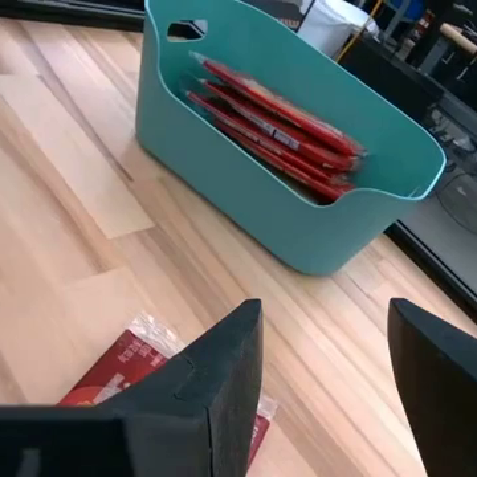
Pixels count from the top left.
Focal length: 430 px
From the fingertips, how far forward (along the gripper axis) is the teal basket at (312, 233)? ~230 millimeters
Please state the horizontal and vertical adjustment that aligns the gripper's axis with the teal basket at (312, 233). 6 millimeters to the right / 61 millimeters down
